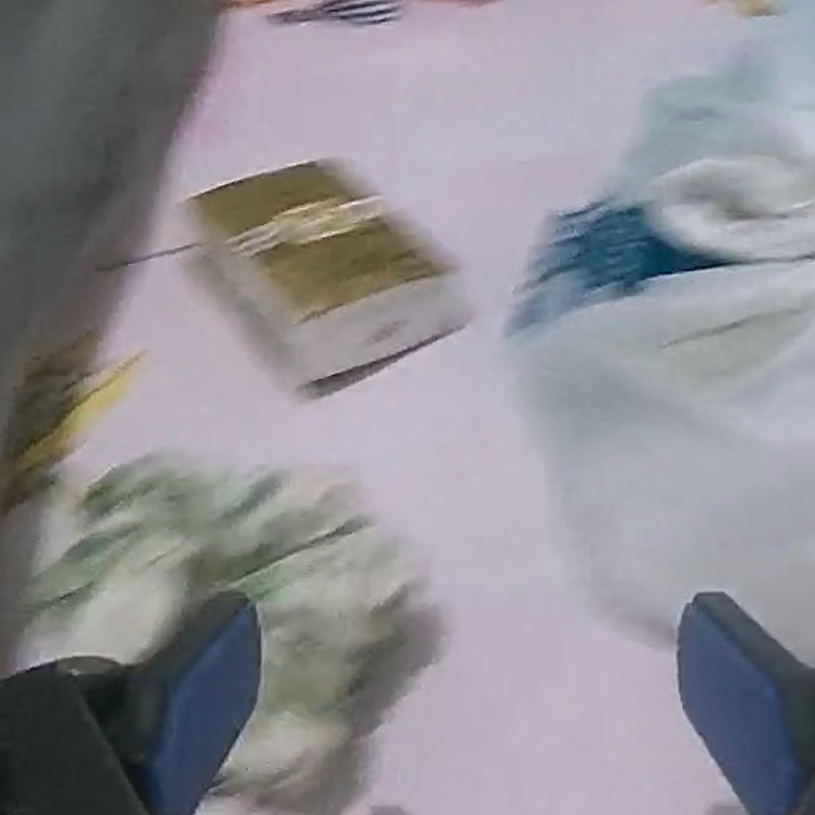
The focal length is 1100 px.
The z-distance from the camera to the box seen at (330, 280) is thirty centimetres.
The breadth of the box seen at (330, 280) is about six centimetres.
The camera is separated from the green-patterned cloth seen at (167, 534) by twenty-two centimetres.
